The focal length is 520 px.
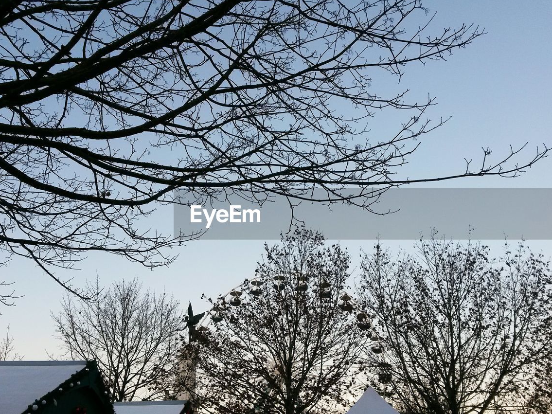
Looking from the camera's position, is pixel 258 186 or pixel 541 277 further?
pixel 541 277

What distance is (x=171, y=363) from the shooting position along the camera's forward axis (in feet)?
74.5

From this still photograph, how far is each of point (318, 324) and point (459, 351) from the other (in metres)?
4.61

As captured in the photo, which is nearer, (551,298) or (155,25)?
(155,25)

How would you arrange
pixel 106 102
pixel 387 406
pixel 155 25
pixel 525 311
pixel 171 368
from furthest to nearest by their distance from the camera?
pixel 171 368 → pixel 525 311 → pixel 387 406 → pixel 106 102 → pixel 155 25

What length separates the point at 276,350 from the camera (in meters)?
17.8

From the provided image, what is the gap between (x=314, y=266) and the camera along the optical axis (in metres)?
18.9

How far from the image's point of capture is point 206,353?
18364mm

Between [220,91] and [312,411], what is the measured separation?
15.1 meters

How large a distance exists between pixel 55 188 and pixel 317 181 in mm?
2348

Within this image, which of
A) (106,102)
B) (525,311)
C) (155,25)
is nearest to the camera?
(155,25)

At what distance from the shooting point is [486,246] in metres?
17.7

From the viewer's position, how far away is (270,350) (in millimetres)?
17953

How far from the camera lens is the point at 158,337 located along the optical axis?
24.0 meters

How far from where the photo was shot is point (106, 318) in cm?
2393

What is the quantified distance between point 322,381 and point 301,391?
0.77 metres

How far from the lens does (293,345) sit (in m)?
17.8

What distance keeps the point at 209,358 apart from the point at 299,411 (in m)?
3.67

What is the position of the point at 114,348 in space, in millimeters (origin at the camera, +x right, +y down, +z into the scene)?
(-7384, 6471, 23623)

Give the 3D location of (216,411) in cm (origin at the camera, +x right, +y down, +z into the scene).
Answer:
(-202, 692, 1749)

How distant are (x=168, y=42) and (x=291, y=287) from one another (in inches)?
608

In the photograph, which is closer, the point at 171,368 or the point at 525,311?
the point at 525,311

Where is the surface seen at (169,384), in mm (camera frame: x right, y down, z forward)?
(-4501, 7478, 21848)
